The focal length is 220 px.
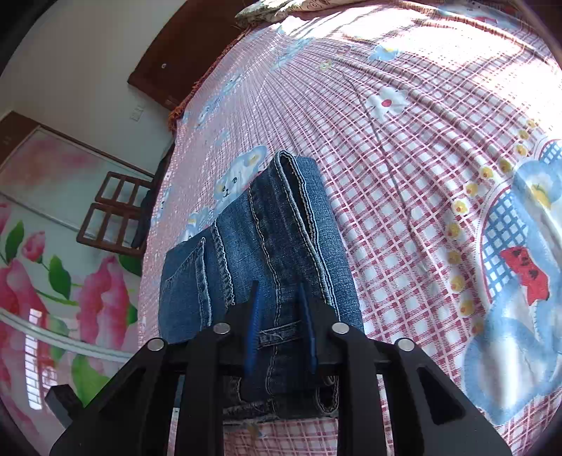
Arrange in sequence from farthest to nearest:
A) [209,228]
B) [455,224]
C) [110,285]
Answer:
[110,285]
[209,228]
[455,224]

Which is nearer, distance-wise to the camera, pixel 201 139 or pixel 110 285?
pixel 201 139

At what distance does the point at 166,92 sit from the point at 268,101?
1513 mm

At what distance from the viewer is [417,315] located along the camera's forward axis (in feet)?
0.324

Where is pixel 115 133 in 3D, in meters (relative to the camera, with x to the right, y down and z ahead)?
(-1.523, -0.929, 1.393)

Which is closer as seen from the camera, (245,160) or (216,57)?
(245,160)

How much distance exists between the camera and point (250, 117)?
0.358 m

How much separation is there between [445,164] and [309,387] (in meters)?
0.161

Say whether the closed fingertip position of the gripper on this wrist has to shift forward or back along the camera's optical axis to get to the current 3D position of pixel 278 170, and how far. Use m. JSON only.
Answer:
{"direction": "forward", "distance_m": 0.024}

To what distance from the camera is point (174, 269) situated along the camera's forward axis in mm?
256

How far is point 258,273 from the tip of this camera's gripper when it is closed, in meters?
0.031

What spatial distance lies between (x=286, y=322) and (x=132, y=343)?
1442 millimetres

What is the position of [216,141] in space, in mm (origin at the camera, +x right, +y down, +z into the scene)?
(-148, -214, 449)

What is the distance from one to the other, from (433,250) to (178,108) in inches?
55.17

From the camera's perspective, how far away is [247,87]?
464 millimetres

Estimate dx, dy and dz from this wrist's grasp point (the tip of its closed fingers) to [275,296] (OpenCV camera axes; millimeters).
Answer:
(-5, 4, 9)

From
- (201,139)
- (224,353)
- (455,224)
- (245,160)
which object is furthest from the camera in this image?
(201,139)

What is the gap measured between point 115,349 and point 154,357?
1.437m

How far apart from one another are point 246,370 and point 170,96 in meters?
1.817

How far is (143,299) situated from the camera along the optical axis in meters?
0.496

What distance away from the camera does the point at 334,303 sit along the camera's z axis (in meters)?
0.112

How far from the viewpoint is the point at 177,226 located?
440 millimetres

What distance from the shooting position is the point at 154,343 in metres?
0.067

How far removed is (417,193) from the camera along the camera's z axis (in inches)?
4.71

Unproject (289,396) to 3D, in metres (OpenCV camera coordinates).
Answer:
(0.005, 0.095, 0.102)

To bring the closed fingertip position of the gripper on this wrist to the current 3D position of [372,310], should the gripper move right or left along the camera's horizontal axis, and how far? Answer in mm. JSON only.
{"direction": "right", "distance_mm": 55}

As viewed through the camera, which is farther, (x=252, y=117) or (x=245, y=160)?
(x=252, y=117)
